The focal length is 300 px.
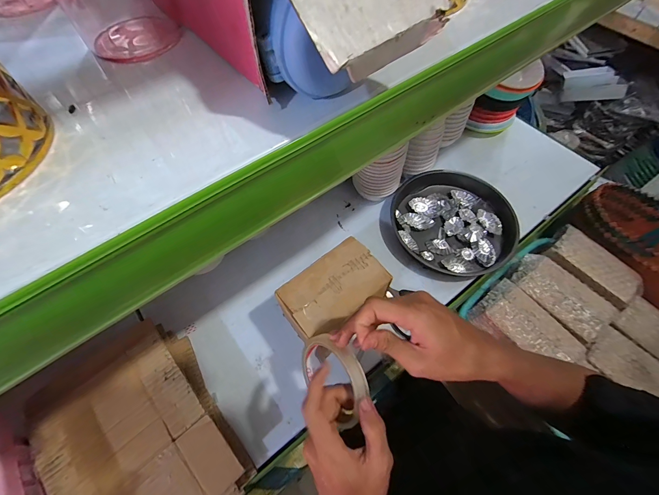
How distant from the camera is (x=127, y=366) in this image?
37.3cm

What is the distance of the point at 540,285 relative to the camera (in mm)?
508

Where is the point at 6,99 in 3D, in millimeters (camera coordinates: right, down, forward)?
(-152, -70, 141)

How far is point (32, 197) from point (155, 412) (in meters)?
0.30

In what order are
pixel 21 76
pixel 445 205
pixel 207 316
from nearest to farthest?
pixel 21 76 < pixel 207 316 < pixel 445 205

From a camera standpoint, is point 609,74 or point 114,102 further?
point 609,74

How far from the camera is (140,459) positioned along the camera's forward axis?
1.071 ft

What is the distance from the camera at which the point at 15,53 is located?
208 mm

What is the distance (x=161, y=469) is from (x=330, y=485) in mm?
200

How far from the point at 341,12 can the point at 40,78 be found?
20.1 centimetres

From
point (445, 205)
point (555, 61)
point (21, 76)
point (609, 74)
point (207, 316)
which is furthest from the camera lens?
point (555, 61)

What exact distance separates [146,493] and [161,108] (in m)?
0.38

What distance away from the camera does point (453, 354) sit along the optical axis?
0.25 m

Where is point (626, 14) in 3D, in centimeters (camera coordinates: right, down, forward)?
(136.1, -106.8, 137.1)

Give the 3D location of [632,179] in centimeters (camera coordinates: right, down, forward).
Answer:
(153.3, -34.4, 151.2)

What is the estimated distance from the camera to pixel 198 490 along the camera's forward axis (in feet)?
1.04

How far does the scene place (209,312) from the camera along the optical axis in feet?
1.61

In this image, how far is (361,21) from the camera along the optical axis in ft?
0.42

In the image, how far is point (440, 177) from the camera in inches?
23.36

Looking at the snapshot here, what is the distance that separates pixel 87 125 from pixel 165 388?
311mm

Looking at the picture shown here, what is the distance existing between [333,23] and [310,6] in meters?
0.01

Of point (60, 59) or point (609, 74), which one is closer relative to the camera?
point (60, 59)
